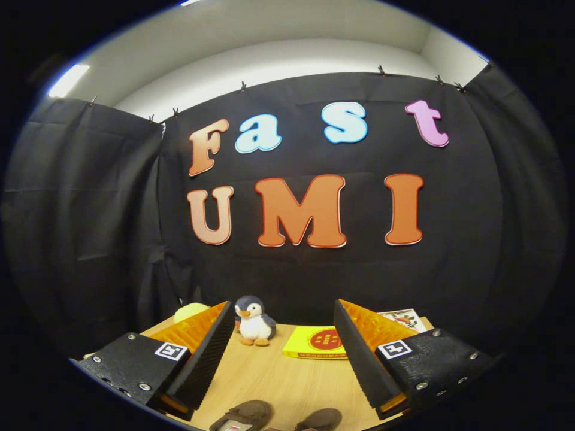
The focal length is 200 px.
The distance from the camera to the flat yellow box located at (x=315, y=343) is 49 cm.
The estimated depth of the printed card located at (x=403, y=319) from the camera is 48 cm.
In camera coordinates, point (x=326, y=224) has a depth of 74 cm.
